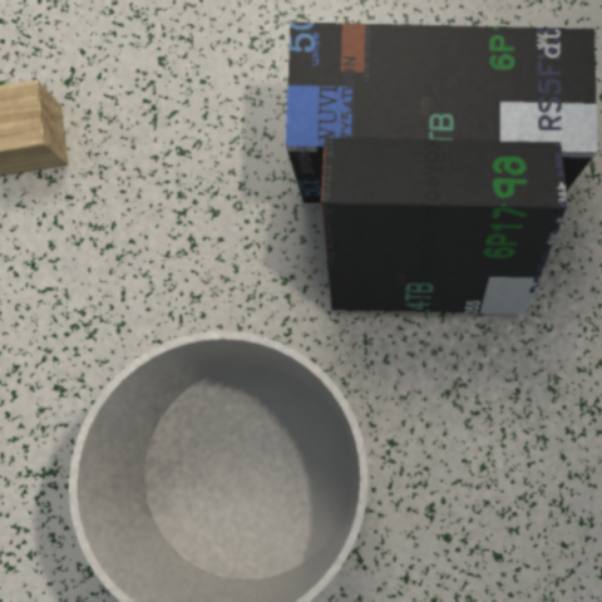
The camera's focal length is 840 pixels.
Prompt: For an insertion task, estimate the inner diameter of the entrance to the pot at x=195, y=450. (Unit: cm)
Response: 10.5 centimetres.

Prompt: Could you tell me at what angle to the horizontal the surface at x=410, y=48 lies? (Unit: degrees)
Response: 0 deg.

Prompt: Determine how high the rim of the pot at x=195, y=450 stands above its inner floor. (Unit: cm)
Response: 7.6 centimetres.

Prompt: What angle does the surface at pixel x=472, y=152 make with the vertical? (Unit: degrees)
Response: 73 deg.

